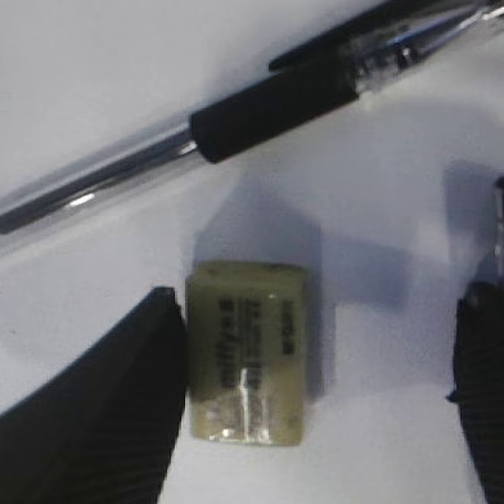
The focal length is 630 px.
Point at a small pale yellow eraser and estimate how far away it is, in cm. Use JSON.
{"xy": [251, 354], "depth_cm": 11.7}
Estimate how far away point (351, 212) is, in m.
0.121
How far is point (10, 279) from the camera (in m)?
0.133
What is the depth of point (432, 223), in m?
0.119
